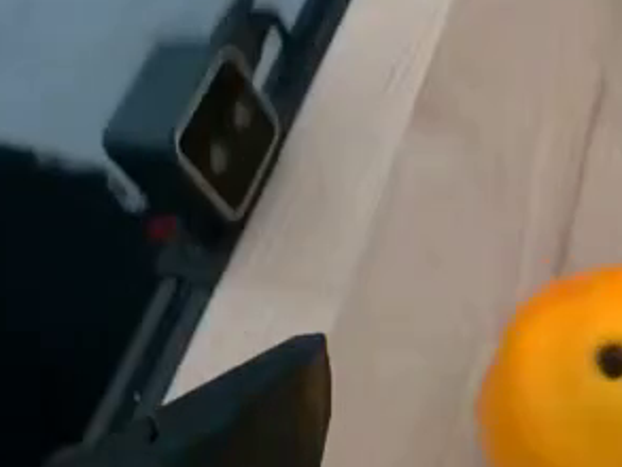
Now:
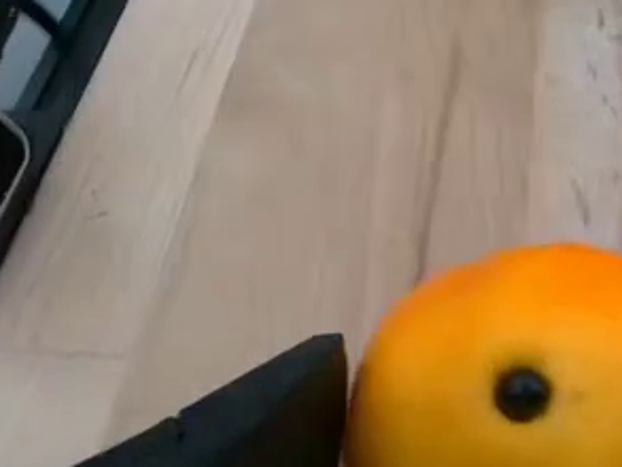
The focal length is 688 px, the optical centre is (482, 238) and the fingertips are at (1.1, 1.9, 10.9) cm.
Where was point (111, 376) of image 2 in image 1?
[329, 306]
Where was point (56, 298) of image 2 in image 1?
[291, 243]
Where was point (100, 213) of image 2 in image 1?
[322, 184]
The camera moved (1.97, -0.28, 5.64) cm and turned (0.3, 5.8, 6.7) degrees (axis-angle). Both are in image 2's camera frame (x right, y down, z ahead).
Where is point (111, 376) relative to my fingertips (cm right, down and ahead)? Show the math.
Match in image 1: (329, 306)
Lens distortion: small
Corrected for the turn = (329, 306) rotated by (-0.3, -5.8, -6.7) degrees = (264, 334)
Disparity in x = 264 - 111 = 153 px
Pixels from centre = 264 - 482 = -218 px
Depth = (focal length · move right - pixels from centre · move ahead) / disparity = (688 · 1.97 - (-218) · 5.64) / 153 = (1355.36 - (-1229.52)) / 153 = 2584.88 / 153 = 16.9 cm
Right of the camera = (x - centre x) · depth / focal length = (111 - 482) · 16.9 / 688 = -9.1 cm
Down from the camera = (y - centre y) · depth / focal length = (376 - 238) · 16.9 / 688 = 3.4 cm
From the fingertips = (right, down, depth) - fingertips = (-9.1, 3.4, 16.9) - (1.1, 1.9, 10.9) = (-10.2, 1.5, 6.0) cm
Would closing now pinch that exact spot? no
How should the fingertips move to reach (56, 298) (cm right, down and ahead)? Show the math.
Match in image 1: (291, 243)
Lens distortion: small
Corrected for the turn = (291, 243) rotated by (-0.3, -5.8, -6.7) degrees = (216, 274)
Disparity in x = 216 - 56 = 160 px
Pixels from centre = 216 - 482 = -266 px
Depth = (focal length · move right - pixels from centre · move ahead) / disparity = (688 · 1.97 - (-266) · 5.64) / 160 = (1355.36 - (-1500.24)) / 160 = 2855.6 / 160 = 17.8 cm
Right of the camera = (x - centre x) · depth / focal length = (56 - 482) · 17.8 / 688 = -11.0 cm
Down from the camera = (y - centre y) · depth / focal length = (298 - 238) · 17.8 / 688 = 1.6 cm
From the fingertips = (right, down, depth) - fingertips = (-11.0, 1.6, 17.8) - (1.1, 1.9, 10.9) = (-12.1, -0.3, 6.9) cm
Would closing now pinch that exact spot? no
